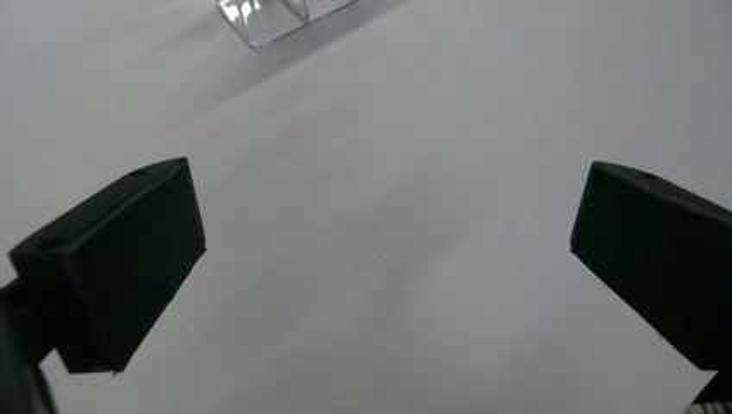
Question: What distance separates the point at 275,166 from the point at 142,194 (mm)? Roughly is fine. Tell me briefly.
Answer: Approximately 144 millimetres.

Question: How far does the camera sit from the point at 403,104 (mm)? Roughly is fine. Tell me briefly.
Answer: 235 millimetres from the camera.

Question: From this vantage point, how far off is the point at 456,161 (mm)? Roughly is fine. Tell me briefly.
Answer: I'd estimate 218 millimetres.

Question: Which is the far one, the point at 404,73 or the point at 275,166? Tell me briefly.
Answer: I think the point at 404,73.

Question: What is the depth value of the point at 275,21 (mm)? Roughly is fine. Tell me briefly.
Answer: 248 millimetres or so.

